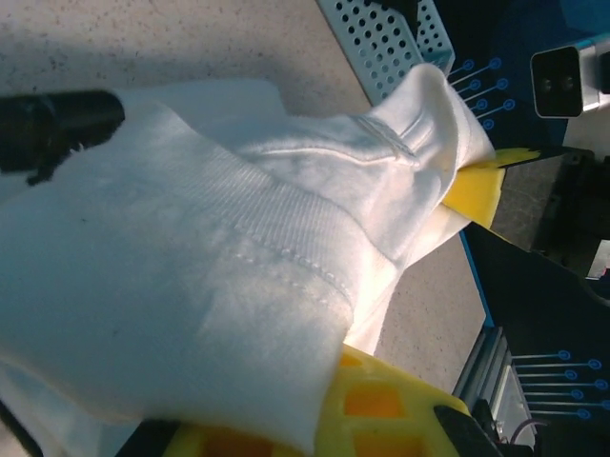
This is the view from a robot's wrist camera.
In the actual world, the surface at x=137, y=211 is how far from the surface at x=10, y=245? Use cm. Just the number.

2

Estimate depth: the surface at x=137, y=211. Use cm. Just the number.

6

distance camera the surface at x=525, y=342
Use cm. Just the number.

67

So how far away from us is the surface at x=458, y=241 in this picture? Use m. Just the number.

0.63

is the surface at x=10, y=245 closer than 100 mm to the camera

Yes

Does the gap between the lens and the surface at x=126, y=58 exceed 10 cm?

Yes

